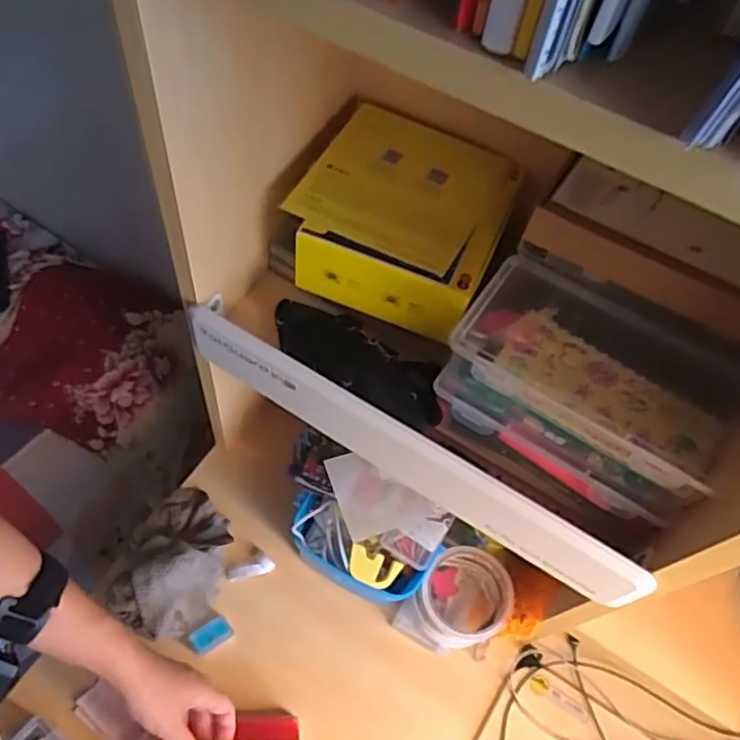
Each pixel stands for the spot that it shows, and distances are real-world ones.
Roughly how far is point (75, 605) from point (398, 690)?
1.208ft

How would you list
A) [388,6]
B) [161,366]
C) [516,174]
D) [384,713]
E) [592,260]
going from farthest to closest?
[161,366]
[384,713]
[516,174]
[592,260]
[388,6]

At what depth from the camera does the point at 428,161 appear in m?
0.536

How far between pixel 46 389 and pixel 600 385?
80.7cm

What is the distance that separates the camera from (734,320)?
0.430 metres

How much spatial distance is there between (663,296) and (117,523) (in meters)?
0.821

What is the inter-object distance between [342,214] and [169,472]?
0.604 meters

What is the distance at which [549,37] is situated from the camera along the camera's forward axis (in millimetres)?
223

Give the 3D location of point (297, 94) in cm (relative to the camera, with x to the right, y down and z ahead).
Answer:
(-5.7, -20.2, 49.4)

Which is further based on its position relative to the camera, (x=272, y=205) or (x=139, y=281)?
(x=139, y=281)

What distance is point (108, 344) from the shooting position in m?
0.951

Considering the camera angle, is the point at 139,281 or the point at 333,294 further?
the point at 139,281

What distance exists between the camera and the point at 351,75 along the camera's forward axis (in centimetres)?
54.8

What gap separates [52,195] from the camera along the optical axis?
158.2 cm

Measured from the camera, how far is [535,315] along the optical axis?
0.466 m

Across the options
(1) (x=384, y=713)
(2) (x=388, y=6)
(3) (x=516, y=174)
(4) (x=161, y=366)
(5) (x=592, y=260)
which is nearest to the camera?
(2) (x=388, y=6)

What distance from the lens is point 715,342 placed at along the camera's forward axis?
1.452 feet

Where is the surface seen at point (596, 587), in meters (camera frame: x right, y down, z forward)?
(0.160, 0.158, 0.464)

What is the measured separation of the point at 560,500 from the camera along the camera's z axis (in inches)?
19.38

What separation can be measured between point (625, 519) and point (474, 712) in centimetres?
30.0

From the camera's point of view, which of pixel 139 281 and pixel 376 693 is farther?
pixel 139 281

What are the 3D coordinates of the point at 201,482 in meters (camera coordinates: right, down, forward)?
(-0.202, 0.135, 0.727)

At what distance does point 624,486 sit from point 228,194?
352 mm
